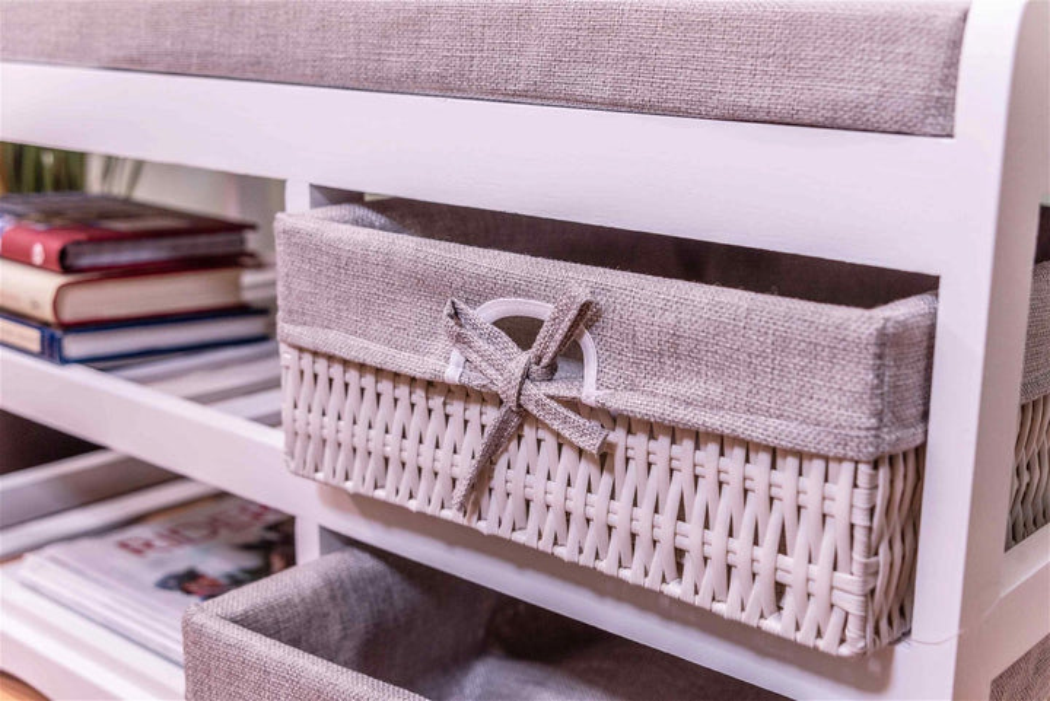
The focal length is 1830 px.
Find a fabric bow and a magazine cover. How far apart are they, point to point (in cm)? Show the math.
Fabric bow: pixel (521, 379), depth ≈ 87.6 cm
Magazine cover: pixel (162, 567), depth ≈ 128.8 cm
Offset in the image plane ≈ 29.0 cm
Depth offset = 128.8 − 87.6 = 41.2 cm
Distance = √(offset in the image plane² + depth offset²) = √(29.0² + 41.2²) = 50.4 cm
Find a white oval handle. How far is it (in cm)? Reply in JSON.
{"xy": [533, 312], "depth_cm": 87.7}
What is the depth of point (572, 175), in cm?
89.4
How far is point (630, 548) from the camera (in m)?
0.87
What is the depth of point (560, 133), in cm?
89.3
